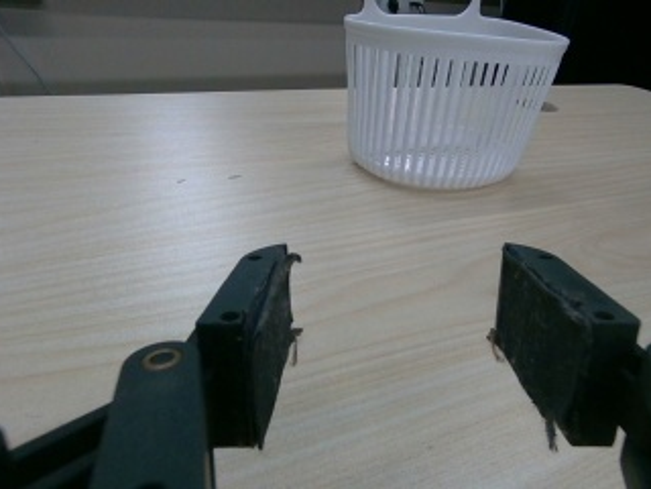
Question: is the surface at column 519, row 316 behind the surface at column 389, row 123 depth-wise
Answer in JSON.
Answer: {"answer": false}

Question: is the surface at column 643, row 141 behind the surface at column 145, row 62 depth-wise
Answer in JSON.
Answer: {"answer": false}

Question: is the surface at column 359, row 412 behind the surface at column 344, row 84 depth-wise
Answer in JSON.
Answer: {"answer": false}

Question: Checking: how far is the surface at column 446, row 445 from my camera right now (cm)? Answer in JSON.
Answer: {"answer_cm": 14.3}

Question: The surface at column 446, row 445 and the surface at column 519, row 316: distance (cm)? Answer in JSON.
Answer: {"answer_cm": 7.3}

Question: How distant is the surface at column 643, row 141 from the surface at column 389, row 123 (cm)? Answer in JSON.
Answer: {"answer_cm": 34.2}

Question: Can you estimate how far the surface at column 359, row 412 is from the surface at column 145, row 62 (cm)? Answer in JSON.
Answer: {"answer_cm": 154.8}

